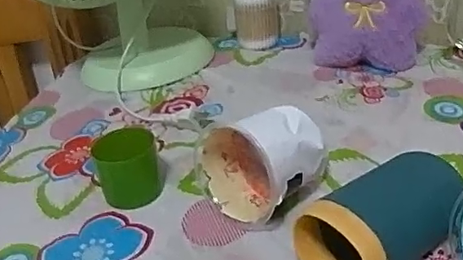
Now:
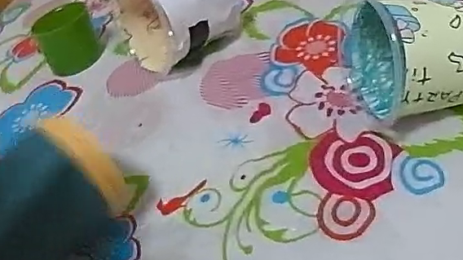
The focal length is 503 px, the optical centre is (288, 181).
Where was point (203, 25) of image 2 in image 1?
[298, 178]
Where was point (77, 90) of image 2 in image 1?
[146, 230]
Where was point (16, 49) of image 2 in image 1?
[50, 163]
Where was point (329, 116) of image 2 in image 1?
out of view
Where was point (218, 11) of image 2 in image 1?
[310, 164]
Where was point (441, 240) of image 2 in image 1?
out of view
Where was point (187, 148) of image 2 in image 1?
out of view
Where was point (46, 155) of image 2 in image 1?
moved
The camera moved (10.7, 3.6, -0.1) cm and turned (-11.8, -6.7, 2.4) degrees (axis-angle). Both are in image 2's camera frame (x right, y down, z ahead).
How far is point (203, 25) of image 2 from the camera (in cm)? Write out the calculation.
Match in image 1: (298, 178)
Lens distortion: too large to triangulate
Depth ≈ 34.2 cm
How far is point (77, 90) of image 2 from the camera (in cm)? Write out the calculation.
Match in image 1: (146, 230)
Lens distortion: too large to triangulate
Depth ≈ 37.2 cm
